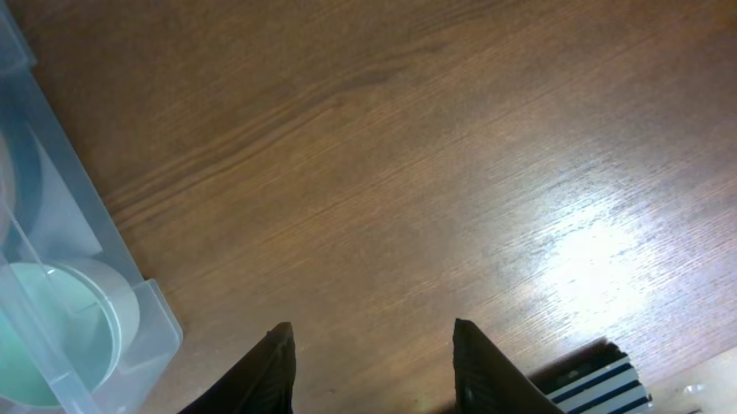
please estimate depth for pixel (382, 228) About 33.5 cm
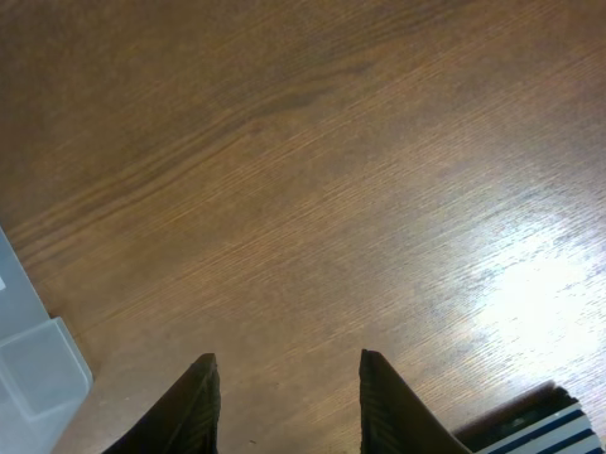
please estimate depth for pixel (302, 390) About 35.4 cm
